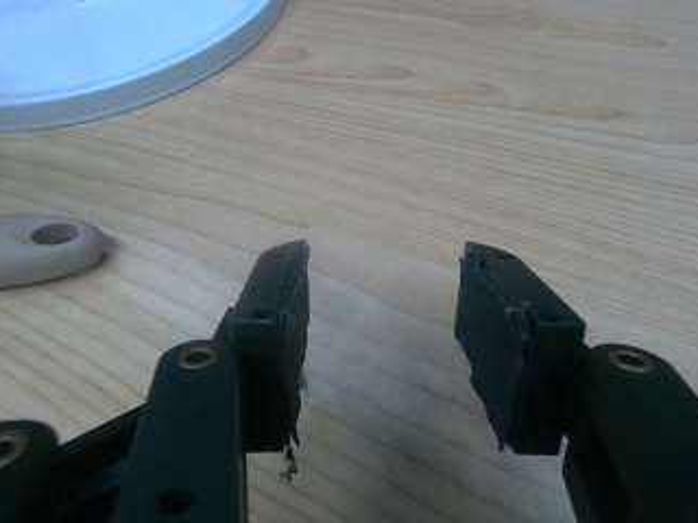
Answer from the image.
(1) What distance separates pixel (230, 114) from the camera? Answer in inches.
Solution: Maybe 7.6 in.
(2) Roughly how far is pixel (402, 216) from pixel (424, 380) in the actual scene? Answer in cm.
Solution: Best guess: 5.6 cm.
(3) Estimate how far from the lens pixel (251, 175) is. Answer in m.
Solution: Estimated at 0.171 m.
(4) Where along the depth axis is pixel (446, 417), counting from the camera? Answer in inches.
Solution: Somewhere near 4.6 in.
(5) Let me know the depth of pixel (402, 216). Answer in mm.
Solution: That's 156 mm.
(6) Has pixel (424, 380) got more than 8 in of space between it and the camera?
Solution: No
